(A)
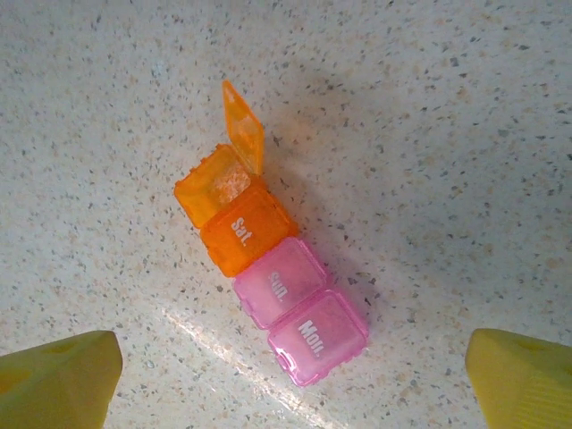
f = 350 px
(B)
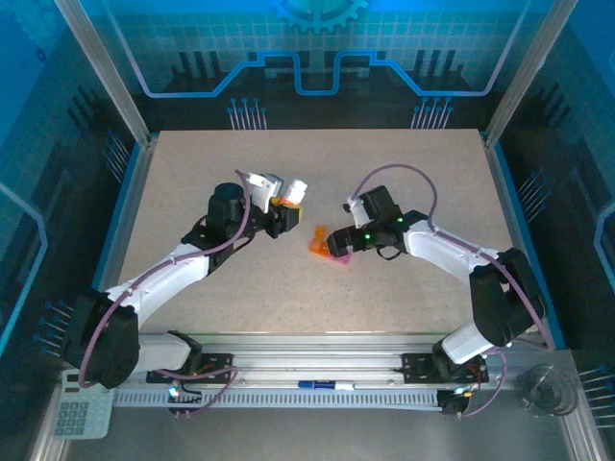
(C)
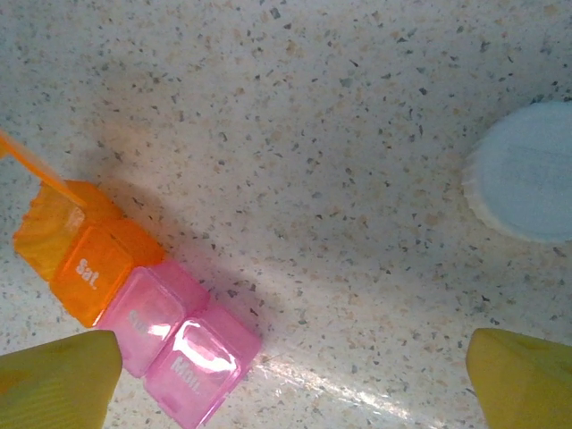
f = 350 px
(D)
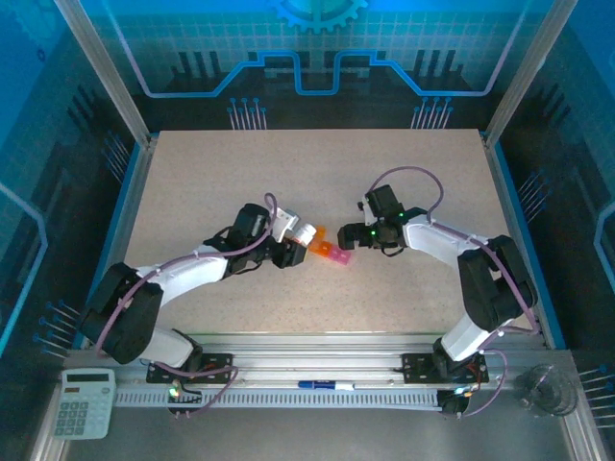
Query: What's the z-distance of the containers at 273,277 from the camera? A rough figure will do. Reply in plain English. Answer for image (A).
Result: In camera coordinates, the containers at 273,277 has a depth of 16 centimeters.
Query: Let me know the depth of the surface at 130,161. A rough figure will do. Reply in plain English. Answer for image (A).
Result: Relative to the camera, the surface at 130,161 sits at a depth of 21 centimeters.
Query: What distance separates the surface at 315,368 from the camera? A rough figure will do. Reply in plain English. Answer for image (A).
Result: The surface at 315,368 sits 15 centimeters from the camera.
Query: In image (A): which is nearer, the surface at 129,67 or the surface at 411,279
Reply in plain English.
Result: Between the surface at 129,67 and the surface at 411,279, the one more in the foreground is the surface at 411,279.
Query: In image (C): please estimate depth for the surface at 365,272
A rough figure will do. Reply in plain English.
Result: The camera is separated from the surface at 365,272 by 13 centimeters.
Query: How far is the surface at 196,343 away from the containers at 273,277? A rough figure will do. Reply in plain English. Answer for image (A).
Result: Between the surface at 196,343 and the containers at 273,277, the distance is 7 centimeters.
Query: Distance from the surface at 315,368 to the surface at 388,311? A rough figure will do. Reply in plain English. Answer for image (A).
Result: Straight-line distance, the surface at 388,311 to the surface at 315,368: 4 centimeters.
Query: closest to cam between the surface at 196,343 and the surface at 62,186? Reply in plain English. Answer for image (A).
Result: Looking at the surface at 196,343 and the surface at 62,186, what sits nearer the lens is the surface at 196,343.
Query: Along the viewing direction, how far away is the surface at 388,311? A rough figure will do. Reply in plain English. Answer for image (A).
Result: The surface at 388,311 appears at a camera distance of 16 centimeters.
